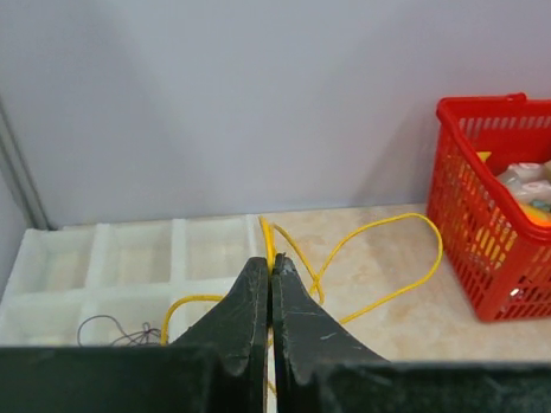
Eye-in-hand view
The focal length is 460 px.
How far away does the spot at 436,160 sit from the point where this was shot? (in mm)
about 813 mm
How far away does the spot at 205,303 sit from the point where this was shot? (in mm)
about 668 mm
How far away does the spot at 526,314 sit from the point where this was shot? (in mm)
about 715 mm
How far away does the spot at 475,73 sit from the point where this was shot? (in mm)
about 779 mm
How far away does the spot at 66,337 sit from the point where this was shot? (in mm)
about 669 mm
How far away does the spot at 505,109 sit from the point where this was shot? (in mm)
about 781 mm
